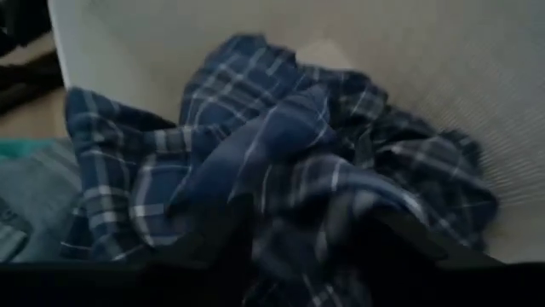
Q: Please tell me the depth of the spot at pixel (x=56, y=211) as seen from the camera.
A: I'd say 25 cm.
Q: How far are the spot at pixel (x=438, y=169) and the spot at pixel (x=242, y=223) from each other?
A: About 18 cm, straight-line.
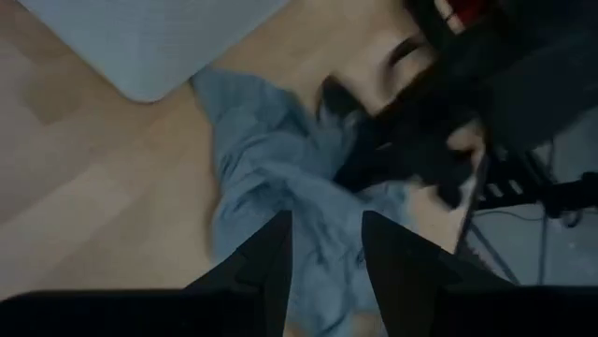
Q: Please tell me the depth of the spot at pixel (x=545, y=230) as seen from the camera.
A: I'd say 268 cm.
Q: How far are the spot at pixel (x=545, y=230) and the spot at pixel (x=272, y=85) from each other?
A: About 327 cm, straight-line.
